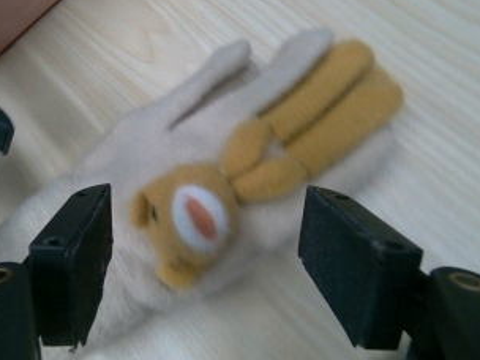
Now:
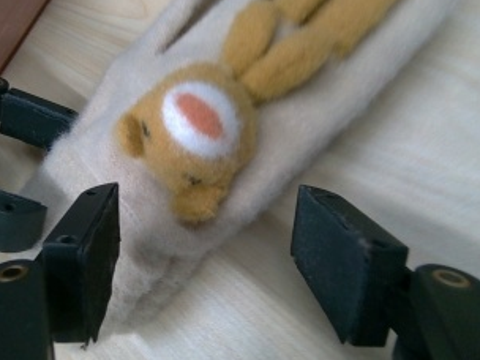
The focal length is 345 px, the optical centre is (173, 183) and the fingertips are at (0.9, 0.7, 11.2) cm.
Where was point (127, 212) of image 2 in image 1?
[119, 264]
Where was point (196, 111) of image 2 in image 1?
[200, 218]
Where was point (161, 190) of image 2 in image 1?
[154, 257]
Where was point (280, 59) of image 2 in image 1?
[265, 178]
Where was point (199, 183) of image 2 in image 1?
[187, 264]
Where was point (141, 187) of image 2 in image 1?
[137, 249]
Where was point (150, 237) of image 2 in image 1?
[137, 290]
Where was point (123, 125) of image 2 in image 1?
[136, 204]
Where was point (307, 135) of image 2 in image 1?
[270, 238]
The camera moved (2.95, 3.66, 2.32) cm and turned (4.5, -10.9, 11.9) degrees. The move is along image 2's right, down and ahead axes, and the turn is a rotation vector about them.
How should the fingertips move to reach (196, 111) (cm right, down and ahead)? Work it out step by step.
Match in image 1: (200, 218)
Lens distortion: small
Without the rotation = (200, 218) rotated by (-4.5, 10.9, -11.9) degrees = (278, 234)
Disparity in y = 234 − 111 = 123 px
Pixels from centre = 234 − 183 = 51 px
Depth = (focal length × move down − pixels from centre × move ahead) ÷ disparity = (345 × 3.66 − 51 × 2.32) ÷ 123 = (1262.7 − 118.32) ÷ 123 = 1144.38 ÷ 123 = 9.3 cm
Right of the camera = (x − centre x) × depth ÷ focal length = (196 − 173) × 9.3 ÷ 345 = 0.6 cm
Down from the camera = (y − centre y) × depth ÷ focal length = (111 − 183) × 9.3 ÷ 345 = -1.9 cm
Offset = (right, down, depth) − fingertips = (0.6, -1.9, 9.3) − (0.9, 0.7, 11.2) = (-0.3, -2.6, -1.9) cm
Between the fingers? no
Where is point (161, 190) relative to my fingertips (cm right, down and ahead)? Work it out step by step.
Match in image 1: (154, 257)
Lens distortion: small
Without the rotation = (154, 257) rotated by (-4.5, 10.9, -11.9) degrees = (239, 282)
Disparity in y = 282 − 190 = 92 px
Pixels from centre = 282 − 183 = 99 px
Depth = (focal length × move down − pixels from centre × move ahead) ÷ disparity = (345 × 3.66 − 99 × 2.32) ÷ 92 = (1262.7 − 229.68) ÷ 92 = 1033.02 ÷ 92 = 11.2 cm
Right of the camera = (x − centre x) × depth ÷ focal length = (161 − 173) × 11.2 ÷ 345 = -0.4 cm
Down from the camera = (y − centre y) × depth ÷ focal length = (190 − 183) × 11.2 ÷ 345 = 0.2 cm
Offset = (right, down, depth) − fingertips = (-0.4, 0.2, 11.2) − (0.9, 0.7, 11.2) = (-1.3, -0.5, 0.0) cm
Between the fingers? yes
